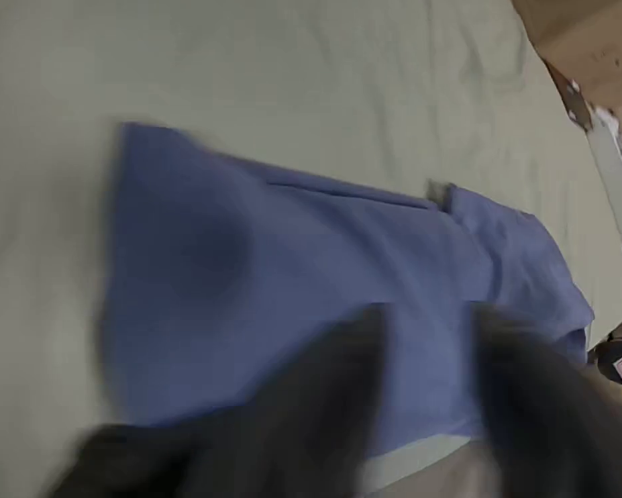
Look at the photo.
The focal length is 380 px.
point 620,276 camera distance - 57.3 cm
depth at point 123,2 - 18.9 cm
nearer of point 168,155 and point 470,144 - point 168,155
